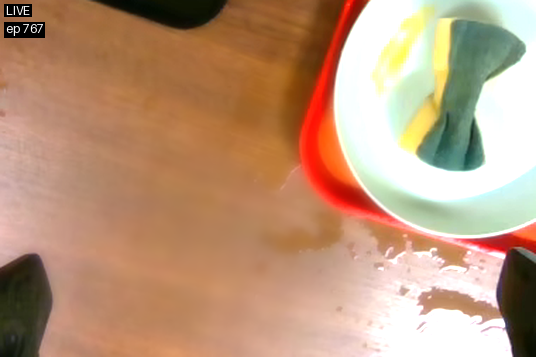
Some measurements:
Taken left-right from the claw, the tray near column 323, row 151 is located 31 mm to the right.
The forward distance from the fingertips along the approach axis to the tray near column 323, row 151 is 195 mm.
